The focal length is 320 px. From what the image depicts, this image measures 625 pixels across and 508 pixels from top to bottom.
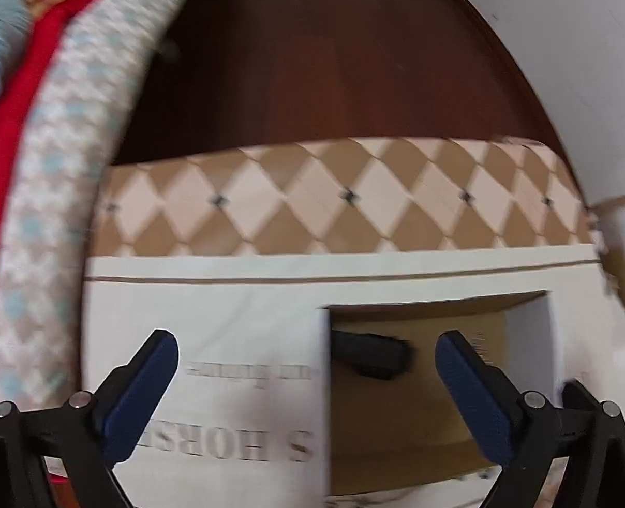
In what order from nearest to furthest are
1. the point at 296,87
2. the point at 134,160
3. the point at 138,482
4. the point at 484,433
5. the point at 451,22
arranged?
1. the point at 484,433
2. the point at 138,482
3. the point at 134,160
4. the point at 296,87
5. the point at 451,22

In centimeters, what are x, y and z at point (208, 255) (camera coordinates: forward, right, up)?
(26.8, -9.0, -0.2)

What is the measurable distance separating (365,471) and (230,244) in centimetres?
21.2

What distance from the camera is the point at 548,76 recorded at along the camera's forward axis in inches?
29.96

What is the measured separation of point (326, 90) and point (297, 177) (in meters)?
0.756

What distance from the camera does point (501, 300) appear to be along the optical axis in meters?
0.208

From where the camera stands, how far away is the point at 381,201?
0.286 meters

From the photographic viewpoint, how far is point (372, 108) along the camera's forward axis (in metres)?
0.886

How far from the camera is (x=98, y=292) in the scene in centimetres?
25.4

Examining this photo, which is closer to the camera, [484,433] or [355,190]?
[484,433]

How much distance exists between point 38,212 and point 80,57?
284mm

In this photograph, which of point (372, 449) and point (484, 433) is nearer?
point (484, 433)

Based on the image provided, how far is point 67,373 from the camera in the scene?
10.50 inches

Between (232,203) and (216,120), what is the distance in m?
0.707

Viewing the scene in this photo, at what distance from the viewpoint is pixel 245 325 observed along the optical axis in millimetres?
250

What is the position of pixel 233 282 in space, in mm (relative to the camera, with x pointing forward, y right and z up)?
(262, -66, -24)

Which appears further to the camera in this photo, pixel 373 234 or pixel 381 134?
pixel 381 134

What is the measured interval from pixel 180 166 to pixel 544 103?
1.199 meters

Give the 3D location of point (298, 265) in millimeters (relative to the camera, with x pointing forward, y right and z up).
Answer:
(267, -12, -9)

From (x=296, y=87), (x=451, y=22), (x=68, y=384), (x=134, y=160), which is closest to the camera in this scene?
(x=68, y=384)

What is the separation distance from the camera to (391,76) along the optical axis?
0.938 meters

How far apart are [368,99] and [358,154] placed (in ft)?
2.359

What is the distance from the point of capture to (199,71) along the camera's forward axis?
3.064 feet
